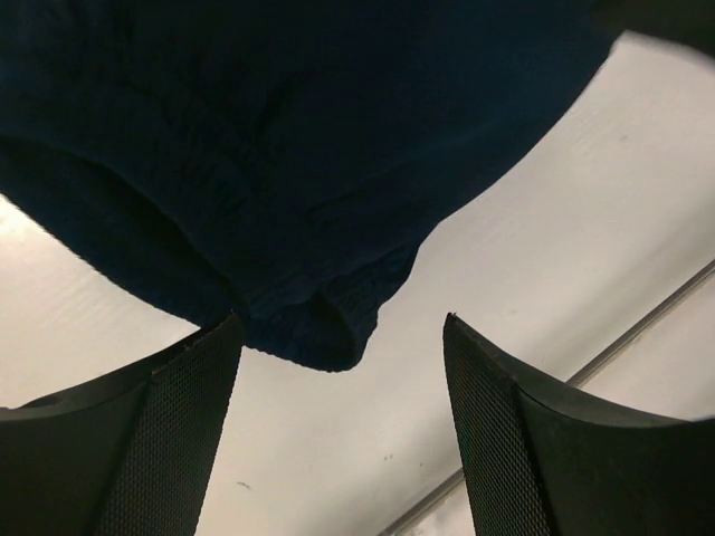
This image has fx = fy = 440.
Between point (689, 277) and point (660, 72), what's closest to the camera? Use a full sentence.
Looking at point (689, 277) and point (660, 72), what sits nearer the lens is point (660, 72).
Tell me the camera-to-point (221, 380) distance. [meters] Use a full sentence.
The estimated depth of point (221, 380) from the camera is 0.130 m.
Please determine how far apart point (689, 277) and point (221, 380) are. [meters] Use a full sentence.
Going straight from point (689, 277) to point (221, 380) covers 0.456 m.
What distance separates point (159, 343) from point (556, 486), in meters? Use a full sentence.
The 3D distance between point (159, 343) and point (556, 486) comes to 0.232 m.
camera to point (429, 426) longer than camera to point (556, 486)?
Yes
